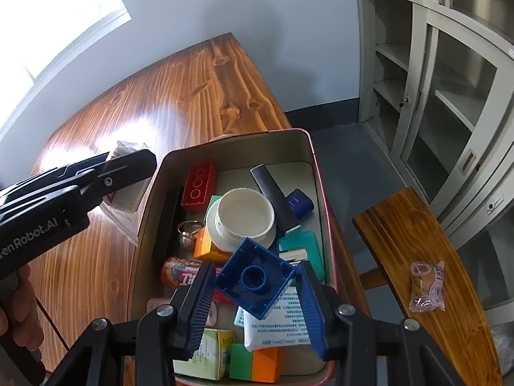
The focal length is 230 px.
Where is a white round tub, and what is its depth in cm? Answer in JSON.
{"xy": [246, 216], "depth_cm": 19.9}
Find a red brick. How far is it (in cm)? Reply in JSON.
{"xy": [198, 186], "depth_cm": 26.8}
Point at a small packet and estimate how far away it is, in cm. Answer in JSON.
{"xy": [427, 287], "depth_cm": 37.2}
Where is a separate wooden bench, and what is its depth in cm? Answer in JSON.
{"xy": [407, 221], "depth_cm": 49.8}
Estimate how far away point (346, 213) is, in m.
1.009
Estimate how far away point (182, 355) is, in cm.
5.6
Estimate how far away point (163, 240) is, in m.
0.236
